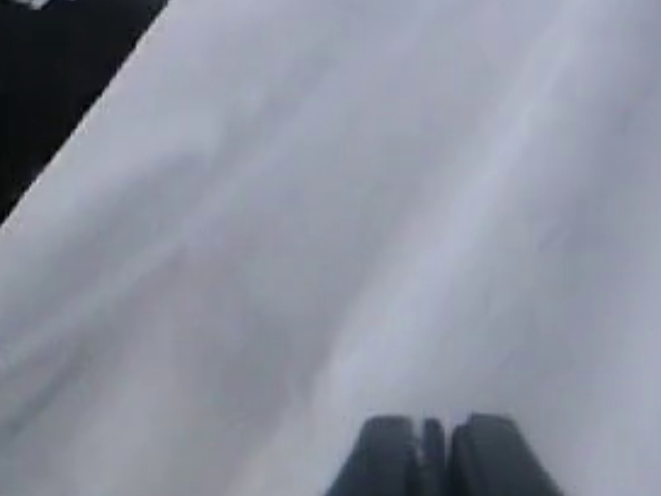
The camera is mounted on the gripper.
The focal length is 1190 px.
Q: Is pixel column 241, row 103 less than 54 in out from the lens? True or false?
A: True.
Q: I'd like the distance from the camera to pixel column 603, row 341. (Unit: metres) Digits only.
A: 0.689
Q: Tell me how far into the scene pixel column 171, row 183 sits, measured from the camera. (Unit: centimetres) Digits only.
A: 67.6
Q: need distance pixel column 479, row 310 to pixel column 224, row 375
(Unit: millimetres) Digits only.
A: 149
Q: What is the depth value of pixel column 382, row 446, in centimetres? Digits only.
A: 10.6
